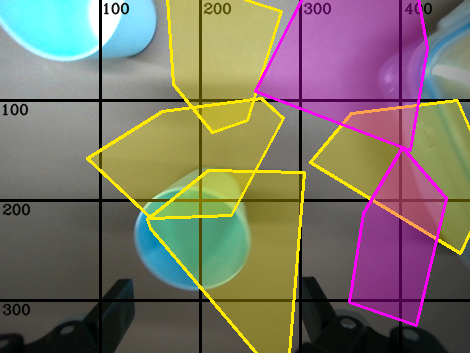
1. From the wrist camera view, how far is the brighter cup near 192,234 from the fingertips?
0.094 meters.
